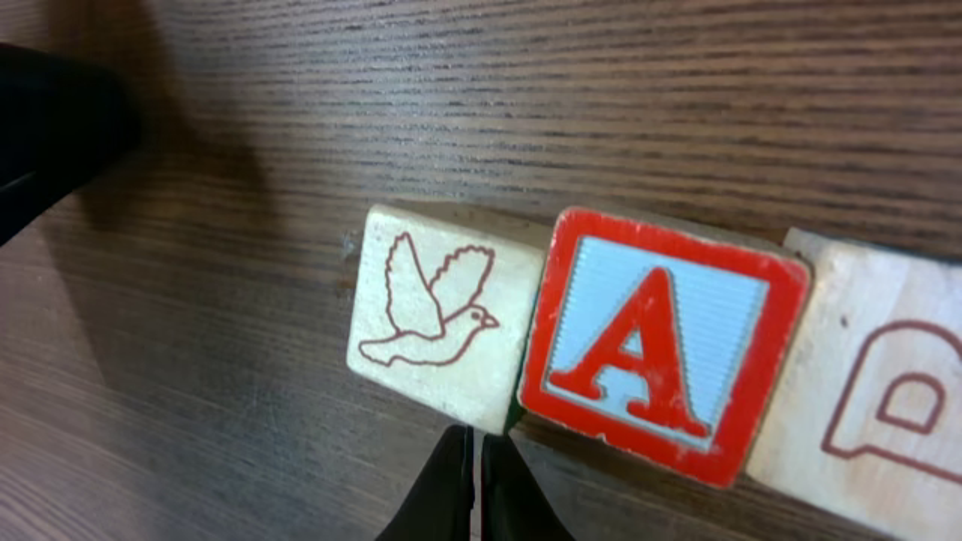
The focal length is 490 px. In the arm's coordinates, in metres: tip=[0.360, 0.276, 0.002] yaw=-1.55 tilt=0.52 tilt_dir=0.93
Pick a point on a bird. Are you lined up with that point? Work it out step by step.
Bird: at (439, 317)
Going straight down, the gripper lands at: (500, 422)
Error right in the picture: about 0.003 m
Error up in the picture: about 0.029 m
Picture right, in the arm's axes = (cos(yaw), sin(yaw)) = (cos(-1.55), sin(-1.55)) = (0.021, -1.000)
Picture up, in the arm's axes = (-sin(yaw), cos(yaw)) = (1.000, 0.021)
Move = error right * picture right + error up * picture up = 0.003 * (0.021, -1.000) + 0.029 * (1.000, 0.021) = (0.029, -0.002) m
Goal = tip + move = (0.360, 0.276) + (0.029, -0.002) = (0.389, 0.274) m
Length of the move = sqrt(0.029^2 + (-0.002)^2) = 0.029 m
Lined up (within 0.02 m)? 0.029 >= 0.02, so no
